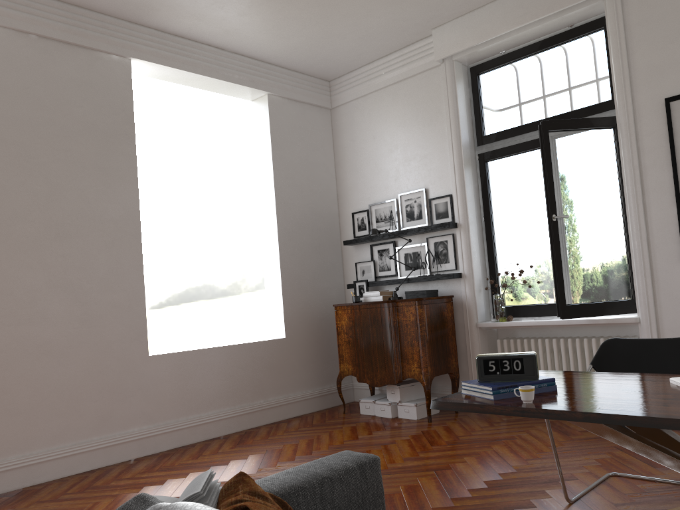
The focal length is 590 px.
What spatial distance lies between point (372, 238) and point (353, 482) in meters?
4.77

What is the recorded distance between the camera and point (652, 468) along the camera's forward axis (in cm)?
381

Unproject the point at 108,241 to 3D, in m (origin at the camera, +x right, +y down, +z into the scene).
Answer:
(-2.05, -0.23, 5.21)

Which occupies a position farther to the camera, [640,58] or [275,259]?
[275,259]

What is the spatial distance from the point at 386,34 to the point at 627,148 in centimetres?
272

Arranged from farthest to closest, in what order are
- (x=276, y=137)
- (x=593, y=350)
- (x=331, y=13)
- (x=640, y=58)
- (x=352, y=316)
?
(x=276, y=137) → (x=352, y=316) → (x=331, y=13) → (x=593, y=350) → (x=640, y=58)

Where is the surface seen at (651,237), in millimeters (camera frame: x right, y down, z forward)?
(2571, -251, 4855)

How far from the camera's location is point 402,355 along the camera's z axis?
5.87m

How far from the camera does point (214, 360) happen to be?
586 centimetres

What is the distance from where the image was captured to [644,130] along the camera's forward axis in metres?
4.88

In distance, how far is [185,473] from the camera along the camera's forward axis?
4579mm

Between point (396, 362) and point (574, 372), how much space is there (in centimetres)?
279

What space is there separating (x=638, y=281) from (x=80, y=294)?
4.69 meters

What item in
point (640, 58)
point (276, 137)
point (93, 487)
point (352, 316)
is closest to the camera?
point (93, 487)

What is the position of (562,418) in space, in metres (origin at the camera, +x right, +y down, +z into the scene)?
(0.85, 0.58, 2.26)

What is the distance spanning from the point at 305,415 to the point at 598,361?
3.66m

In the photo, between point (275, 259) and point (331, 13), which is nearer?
point (331, 13)

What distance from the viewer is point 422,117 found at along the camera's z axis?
21.1ft

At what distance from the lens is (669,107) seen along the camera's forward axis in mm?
4727

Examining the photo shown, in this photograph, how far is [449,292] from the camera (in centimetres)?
624

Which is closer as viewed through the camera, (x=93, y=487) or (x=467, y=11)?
(x=93, y=487)

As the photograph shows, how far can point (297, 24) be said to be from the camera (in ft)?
19.1

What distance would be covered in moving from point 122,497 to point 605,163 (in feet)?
15.6
